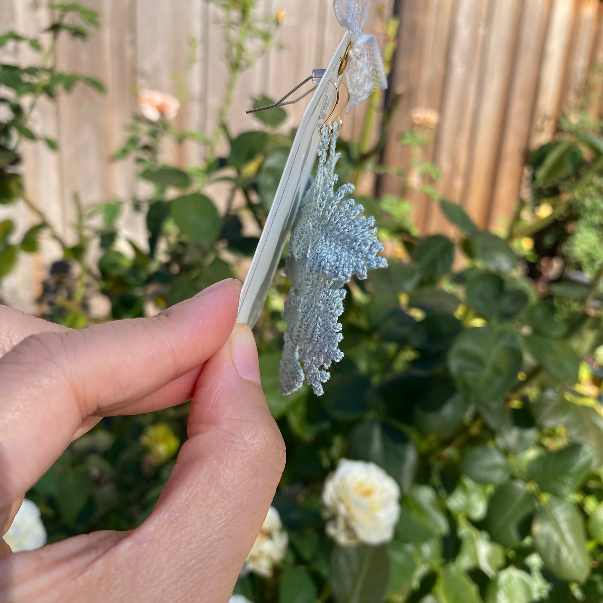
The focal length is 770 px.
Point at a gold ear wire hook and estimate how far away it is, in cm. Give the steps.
Position in the image: (336, 87)
Edges: (328, 137), (349, 43)
Span in pixels = sqrt((349 - 328)**2 + (137 - 43)**2) = 96 px
True span ~ 2.1 cm
Distance from the camera = focal length * true span / span in pixels = 770 * 2.1 / 96 = 16.8 cm
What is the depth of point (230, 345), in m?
0.19
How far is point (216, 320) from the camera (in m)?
0.18
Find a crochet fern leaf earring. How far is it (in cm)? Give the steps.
Position in the image: (323, 269)
Edges: (299, 387), (340, 122)
Span in pixels = sqrt((340 - 299)**2 + (387 - 122)**2) = 268 px
True span ~ 5.9 cm
Distance from the camera = focal length * true span / span in pixels = 770 * 5.9 / 268 = 17.0 cm
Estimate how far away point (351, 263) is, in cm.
15.9
